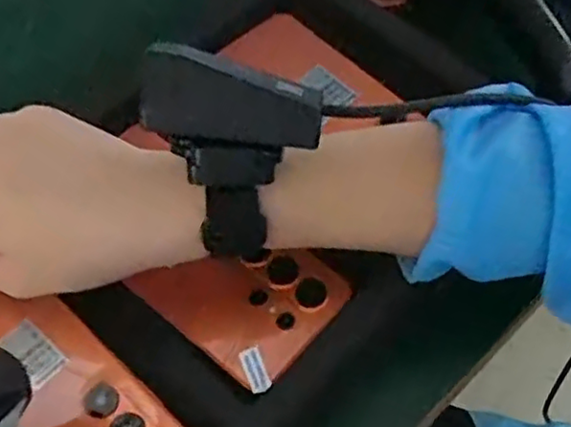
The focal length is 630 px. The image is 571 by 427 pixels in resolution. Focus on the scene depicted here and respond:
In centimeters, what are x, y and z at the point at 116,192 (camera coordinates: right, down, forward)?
(-7.0, -0.7, 28.7)

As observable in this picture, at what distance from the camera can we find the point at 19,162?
28.8 centimetres

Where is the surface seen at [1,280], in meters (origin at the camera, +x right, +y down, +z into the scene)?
(-0.125, 0.032, 0.301)

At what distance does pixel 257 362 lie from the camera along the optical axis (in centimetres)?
31.9

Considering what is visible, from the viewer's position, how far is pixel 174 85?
0.848ft

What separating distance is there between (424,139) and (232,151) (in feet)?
0.318

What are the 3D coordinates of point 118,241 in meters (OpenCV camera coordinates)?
(-0.072, 0.014, 0.293)

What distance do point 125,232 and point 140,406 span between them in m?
0.088

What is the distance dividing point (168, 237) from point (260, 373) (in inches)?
3.22

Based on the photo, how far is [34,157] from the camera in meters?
0.289

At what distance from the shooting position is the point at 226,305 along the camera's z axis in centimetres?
33.8

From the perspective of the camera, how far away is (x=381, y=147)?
0.295 m

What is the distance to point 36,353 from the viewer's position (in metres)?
0.335

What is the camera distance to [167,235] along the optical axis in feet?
0.967

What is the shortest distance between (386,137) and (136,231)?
0.121 meters

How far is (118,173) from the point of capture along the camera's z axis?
289mm

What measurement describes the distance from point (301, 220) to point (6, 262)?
5.08 inches

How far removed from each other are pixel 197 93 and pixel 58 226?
8.6 centimetres
